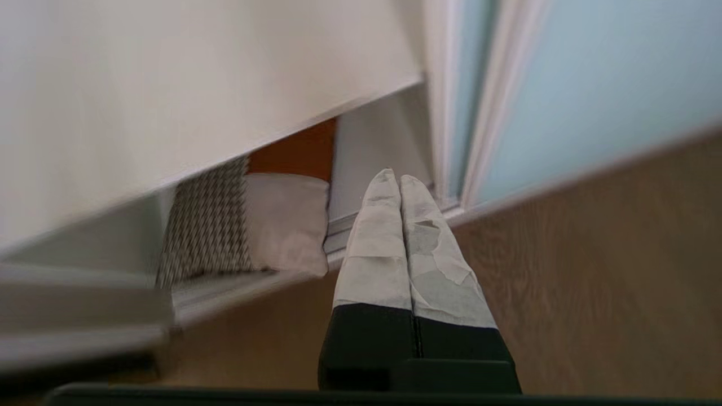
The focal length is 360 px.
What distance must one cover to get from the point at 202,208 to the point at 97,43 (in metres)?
0.387

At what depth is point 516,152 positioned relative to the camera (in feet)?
2.005

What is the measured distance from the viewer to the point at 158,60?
1.756 feet

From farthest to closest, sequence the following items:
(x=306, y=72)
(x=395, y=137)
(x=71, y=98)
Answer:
1. (x=395, y=137)
2. (x=71, y=98)
3. (x=306, y=72)

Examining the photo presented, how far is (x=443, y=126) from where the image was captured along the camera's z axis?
52.8cm

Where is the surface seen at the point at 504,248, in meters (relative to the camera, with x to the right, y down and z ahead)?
(0.350, 0.108, 0.893)

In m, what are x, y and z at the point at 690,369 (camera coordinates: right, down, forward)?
(0.699, 0.351, 0.764)

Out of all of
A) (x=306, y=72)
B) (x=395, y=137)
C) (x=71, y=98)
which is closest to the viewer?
(x=306, y=72)

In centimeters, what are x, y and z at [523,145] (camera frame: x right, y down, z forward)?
(26.2, -9.6, 58.7)

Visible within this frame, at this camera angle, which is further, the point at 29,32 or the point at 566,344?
the point at 566,344

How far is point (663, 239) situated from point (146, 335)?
49.86 inches

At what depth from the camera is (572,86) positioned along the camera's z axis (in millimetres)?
449

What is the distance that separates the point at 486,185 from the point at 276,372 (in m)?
0.685

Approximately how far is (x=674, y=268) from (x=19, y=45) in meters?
1.362

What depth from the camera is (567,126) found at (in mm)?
567

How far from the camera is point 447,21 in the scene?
32.5cm

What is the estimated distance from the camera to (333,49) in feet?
1.569

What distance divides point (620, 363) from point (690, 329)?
0.555ft

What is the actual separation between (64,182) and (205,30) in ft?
0.986

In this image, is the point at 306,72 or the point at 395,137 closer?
the point at 306,72

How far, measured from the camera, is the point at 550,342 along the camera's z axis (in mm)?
820

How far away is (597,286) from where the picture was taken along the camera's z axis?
0.833 metres
